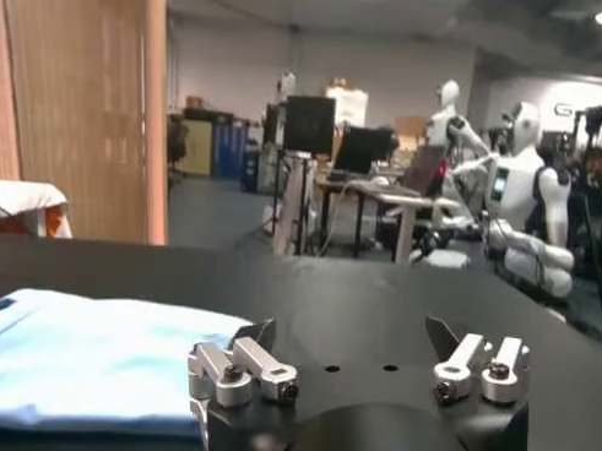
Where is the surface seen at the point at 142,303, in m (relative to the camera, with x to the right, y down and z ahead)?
(-0.172, 0.085, 0.452)

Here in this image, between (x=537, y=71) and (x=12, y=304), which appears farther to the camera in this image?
(x=537, y=71)

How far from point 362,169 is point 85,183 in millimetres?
2148

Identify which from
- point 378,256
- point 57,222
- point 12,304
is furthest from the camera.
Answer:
point 378,256

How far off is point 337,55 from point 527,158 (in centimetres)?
499.6

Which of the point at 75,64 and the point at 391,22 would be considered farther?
the point at 391,22

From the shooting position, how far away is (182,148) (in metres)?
6.574

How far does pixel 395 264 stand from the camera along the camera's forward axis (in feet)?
2.547

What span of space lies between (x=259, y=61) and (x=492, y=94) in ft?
11.819

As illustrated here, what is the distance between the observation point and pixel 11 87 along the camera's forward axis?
5.780ft

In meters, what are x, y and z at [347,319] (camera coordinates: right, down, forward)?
(0.063, 0.125, 0.532)

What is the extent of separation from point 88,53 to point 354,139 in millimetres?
2184

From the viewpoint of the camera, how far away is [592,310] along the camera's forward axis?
2.676 m

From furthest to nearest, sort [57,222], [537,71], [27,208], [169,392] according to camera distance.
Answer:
[537,71] > [57,222] > [27,208] > [169,392]

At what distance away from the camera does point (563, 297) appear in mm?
2027

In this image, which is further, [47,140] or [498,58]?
[498,58]

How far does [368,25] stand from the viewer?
6.035 meters

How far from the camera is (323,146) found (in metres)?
2.323

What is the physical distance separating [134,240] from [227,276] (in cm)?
164.2

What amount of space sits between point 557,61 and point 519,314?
6569 millimetres

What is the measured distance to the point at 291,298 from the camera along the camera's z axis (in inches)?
23.10

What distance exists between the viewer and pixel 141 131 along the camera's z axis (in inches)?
79.69

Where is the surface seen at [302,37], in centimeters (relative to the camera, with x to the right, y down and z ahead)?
(3.1, -287.7, 621.0)
